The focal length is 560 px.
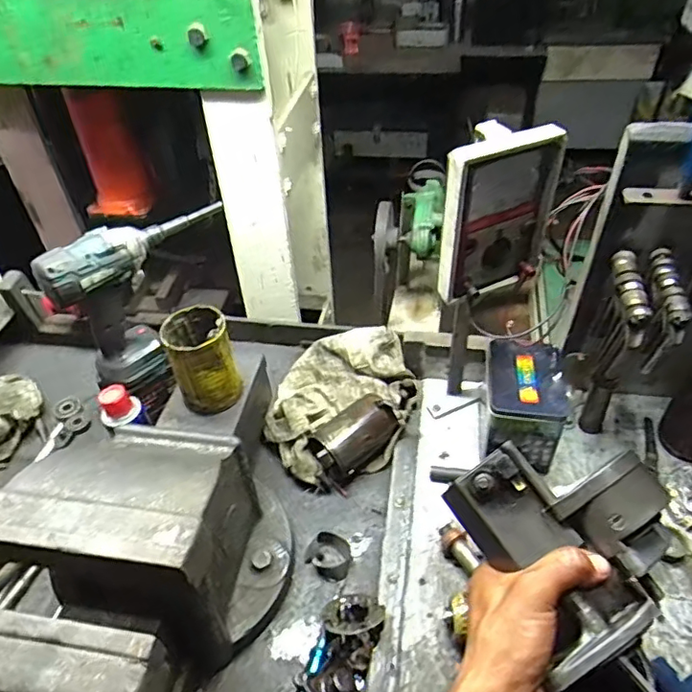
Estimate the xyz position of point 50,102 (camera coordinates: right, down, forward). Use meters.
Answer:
(-0.551, -0.455, 1.053)

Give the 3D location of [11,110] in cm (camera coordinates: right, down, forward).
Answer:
(-76.9, -54.0, 129.6)

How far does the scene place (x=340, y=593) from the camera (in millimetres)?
689

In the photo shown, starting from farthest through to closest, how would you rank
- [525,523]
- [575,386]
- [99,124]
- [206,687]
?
1. [99,124]
2. [575,386]
3. [206,687]
4. [525,523]

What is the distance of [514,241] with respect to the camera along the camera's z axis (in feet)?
2.069

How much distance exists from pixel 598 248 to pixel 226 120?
56.9cm

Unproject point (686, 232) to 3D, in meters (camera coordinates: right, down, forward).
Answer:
(0.374, -0.125, 0.620)

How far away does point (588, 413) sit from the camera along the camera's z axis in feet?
2.620

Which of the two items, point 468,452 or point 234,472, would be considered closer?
point 234,472

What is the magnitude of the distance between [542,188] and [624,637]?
0.427 m

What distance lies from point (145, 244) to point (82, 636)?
0.460 m

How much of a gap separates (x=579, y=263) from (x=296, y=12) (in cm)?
66.2

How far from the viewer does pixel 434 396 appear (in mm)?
862

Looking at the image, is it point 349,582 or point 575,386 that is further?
point 575,386

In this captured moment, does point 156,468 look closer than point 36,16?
Yes

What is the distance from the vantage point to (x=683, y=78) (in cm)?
136.4

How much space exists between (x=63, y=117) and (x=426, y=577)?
100.9cm

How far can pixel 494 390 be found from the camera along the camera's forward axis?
721 mm

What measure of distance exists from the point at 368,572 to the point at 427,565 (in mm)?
84

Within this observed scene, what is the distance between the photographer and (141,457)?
1.787 feet

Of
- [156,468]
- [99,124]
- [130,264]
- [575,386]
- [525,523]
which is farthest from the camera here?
[99,124]

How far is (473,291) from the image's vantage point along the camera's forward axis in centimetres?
62.8

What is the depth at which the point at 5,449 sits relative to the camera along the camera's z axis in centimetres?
85.9
